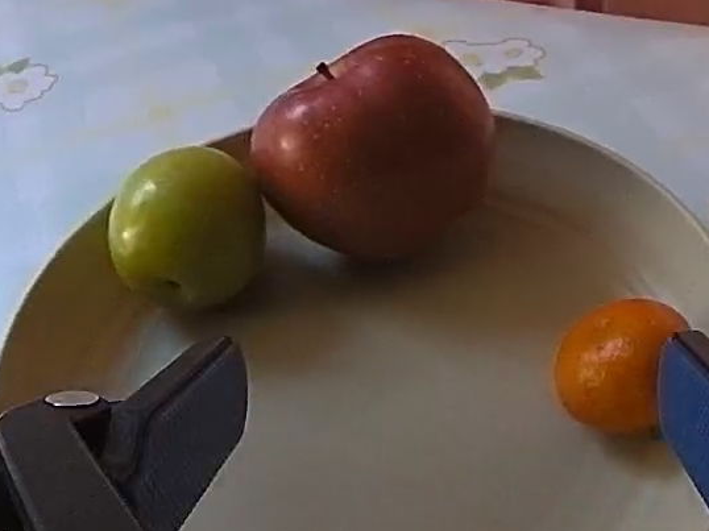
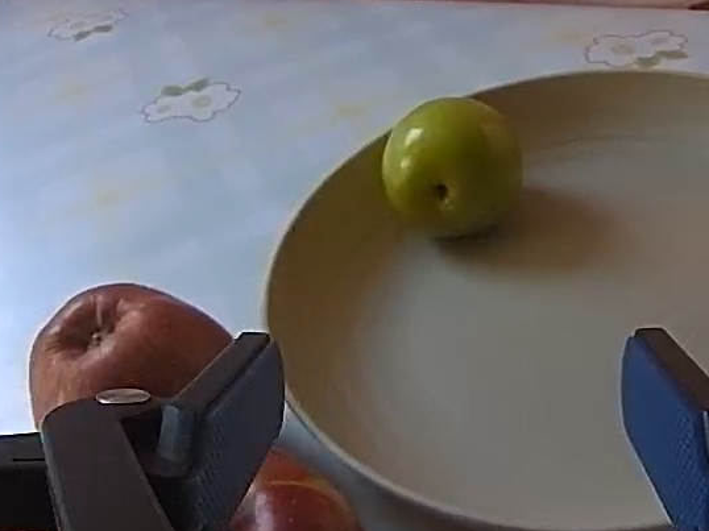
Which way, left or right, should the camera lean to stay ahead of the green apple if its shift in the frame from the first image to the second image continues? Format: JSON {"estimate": "right"}
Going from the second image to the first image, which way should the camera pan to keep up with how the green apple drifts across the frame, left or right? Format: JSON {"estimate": "left"}
